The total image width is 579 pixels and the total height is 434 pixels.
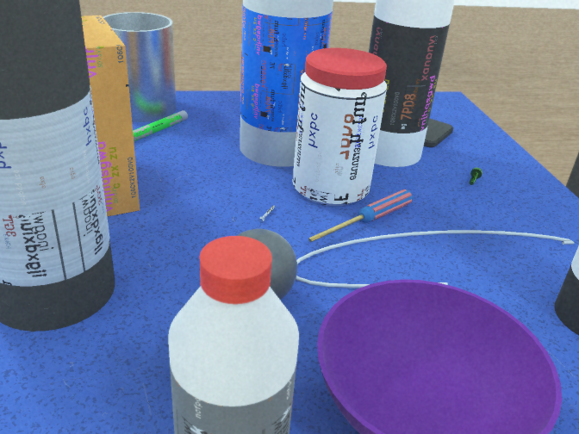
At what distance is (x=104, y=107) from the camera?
1.499ft

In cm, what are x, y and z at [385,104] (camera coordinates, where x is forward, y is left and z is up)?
(59.4, -10.0, 11.6)

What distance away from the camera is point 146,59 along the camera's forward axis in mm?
644

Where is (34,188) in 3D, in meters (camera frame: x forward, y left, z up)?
(0.333, 0.148, 0.017)

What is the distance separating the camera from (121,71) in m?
0.45

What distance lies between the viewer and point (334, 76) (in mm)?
480

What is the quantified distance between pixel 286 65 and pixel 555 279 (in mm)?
308

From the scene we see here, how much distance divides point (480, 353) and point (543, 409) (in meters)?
0.06

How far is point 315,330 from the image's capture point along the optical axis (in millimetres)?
408

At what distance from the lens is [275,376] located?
24.6 centimetres

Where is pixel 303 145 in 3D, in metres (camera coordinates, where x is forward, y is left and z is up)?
(0.529, -0.013, 0.066)

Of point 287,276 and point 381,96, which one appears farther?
point 381,96

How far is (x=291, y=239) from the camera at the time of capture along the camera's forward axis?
0.50 meters

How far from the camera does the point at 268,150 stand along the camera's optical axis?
60.2cm

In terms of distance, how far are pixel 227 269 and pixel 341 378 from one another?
0.504ft

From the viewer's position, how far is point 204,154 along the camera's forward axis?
62.3 cm

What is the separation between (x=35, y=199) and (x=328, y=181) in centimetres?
26.9

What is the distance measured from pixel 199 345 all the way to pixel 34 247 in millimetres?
168

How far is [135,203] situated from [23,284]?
16.2 cm
